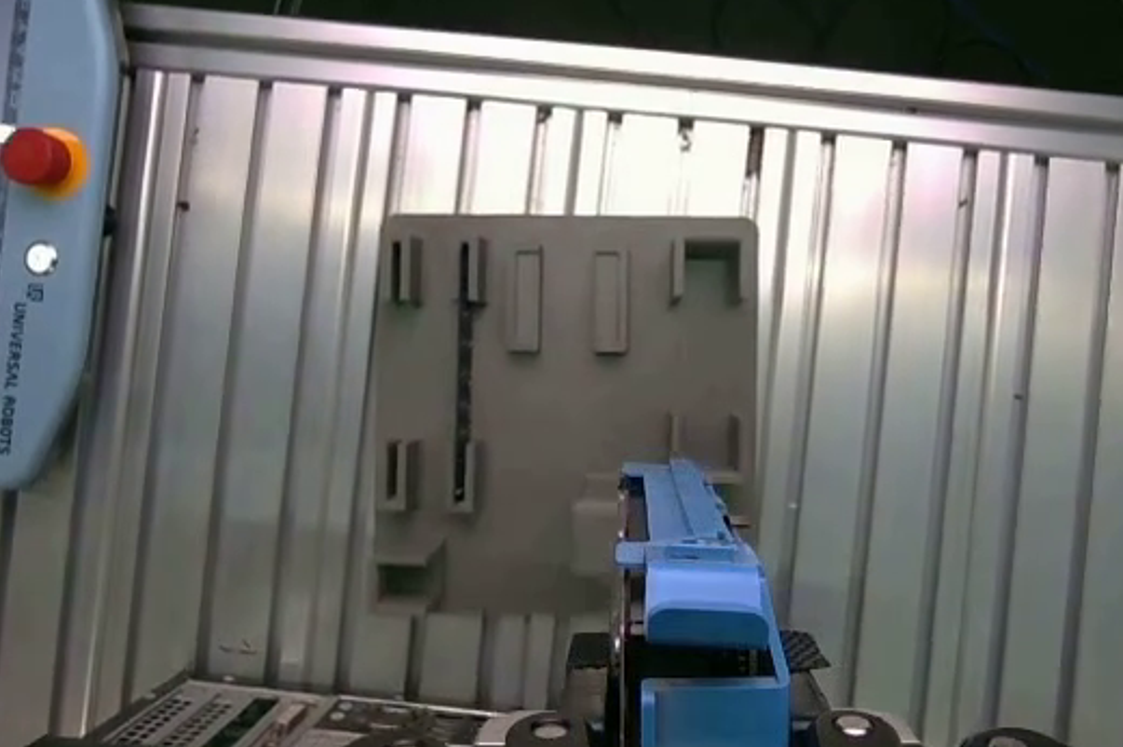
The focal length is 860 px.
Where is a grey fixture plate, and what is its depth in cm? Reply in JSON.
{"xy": [560, 398], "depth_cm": 46.6}
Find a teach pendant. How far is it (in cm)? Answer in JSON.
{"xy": [9, 225], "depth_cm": 44.1}
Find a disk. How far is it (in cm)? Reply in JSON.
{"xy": [700, 622], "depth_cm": 12.5}
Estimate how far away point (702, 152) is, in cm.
48.0
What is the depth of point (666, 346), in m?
0.47
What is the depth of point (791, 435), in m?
0.47
